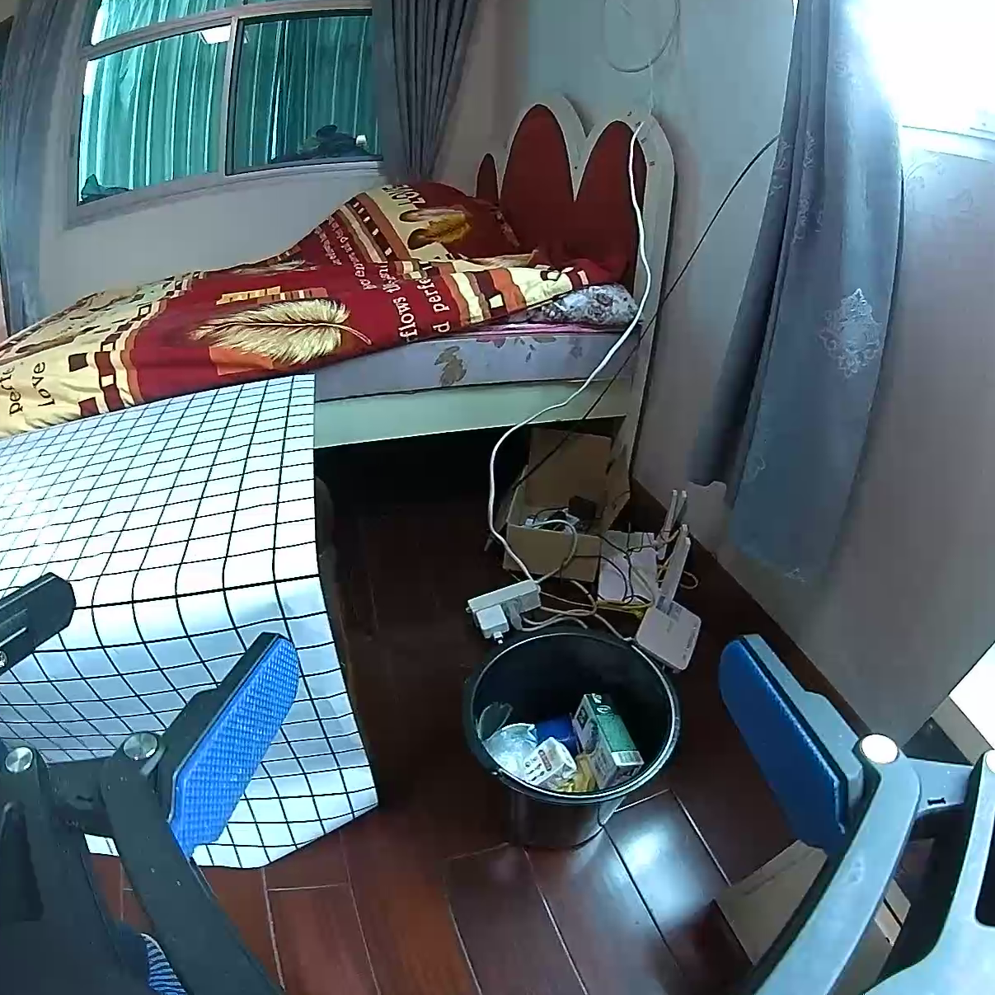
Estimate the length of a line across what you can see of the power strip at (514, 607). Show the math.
Physical size ≈ 13.6 cm
Opposite edges: (474, 625), (540, 596)
Size in pixels = sqrt((540 - 474)^2 + (625 - 596)^2) = 72 px
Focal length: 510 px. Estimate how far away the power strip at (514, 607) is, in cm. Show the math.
Distance from the camera = focal length * physical size / size in pixels = 510 * 13.6 / 72 = 96.3 cm
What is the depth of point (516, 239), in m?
1.57
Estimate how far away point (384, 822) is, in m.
0.58
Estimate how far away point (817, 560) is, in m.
0.57
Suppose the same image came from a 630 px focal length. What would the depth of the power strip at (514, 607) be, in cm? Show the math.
Distance from the camera = focal length * physical size / size in pixels = 630 * 13.6 / 72 = 119.0 cm
